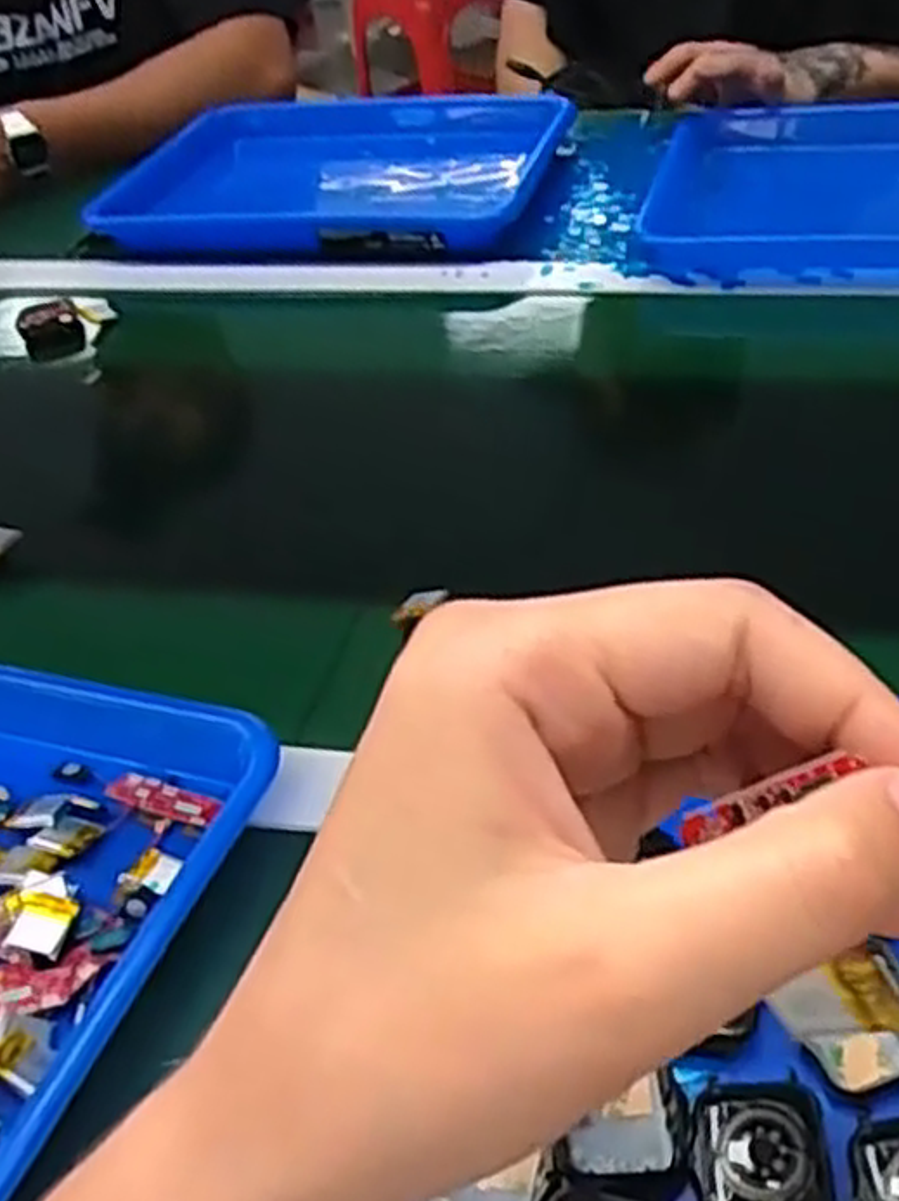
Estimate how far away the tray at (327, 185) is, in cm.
93.0
